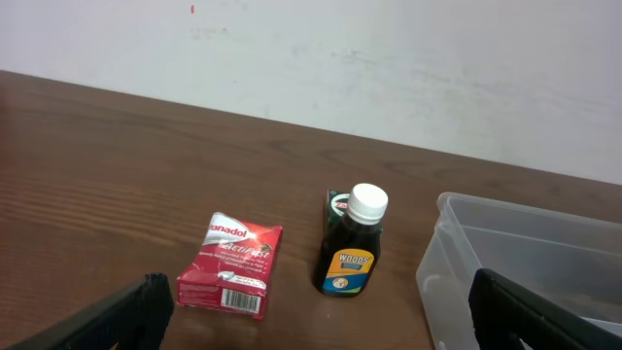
Viewing this photo on a small screen that starts at the top and scrolls down, which of the white cap at column 367, row 200 or the dark bottle at column 348, row 258 comes into view first? Answer: the white cap
Would a computed width ratio of the white cap at column 367, row 200 over the red-and-white Panadol box at column 224, row 281 above one be a mistake? Answer: yes
If the red-and-white Panadol box at column 224, row 281 were used as a stand-in for the size of the white cap at column 367, row 200, would that underestimate or overestimate the size of the white cap at column 367, row 200? Answer: overestimate
